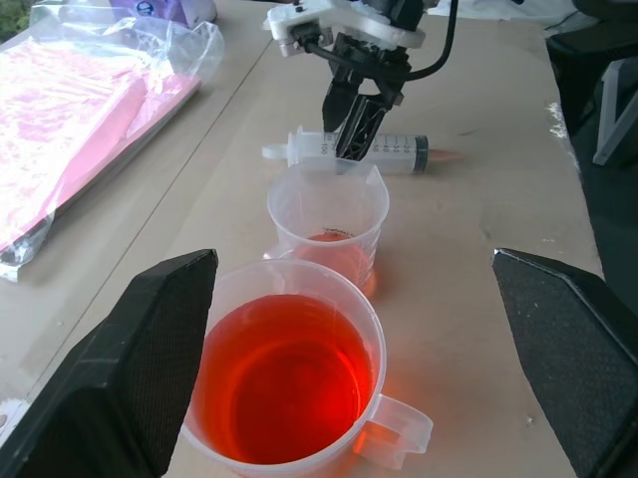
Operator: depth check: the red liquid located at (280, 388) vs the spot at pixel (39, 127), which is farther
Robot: That's the spot at pixel (39, 127).
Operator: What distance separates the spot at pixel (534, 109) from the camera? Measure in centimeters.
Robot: Estimated at 41.4 centimeters.
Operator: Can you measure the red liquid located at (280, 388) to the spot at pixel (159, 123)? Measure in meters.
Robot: Somewhere around 0.314 meters.
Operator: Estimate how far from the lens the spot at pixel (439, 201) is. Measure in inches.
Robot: I'd estimate 13.3 inches.
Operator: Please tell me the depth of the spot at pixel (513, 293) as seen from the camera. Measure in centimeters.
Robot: Around 8.9 centimeters.
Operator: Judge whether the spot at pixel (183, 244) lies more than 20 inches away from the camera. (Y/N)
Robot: N
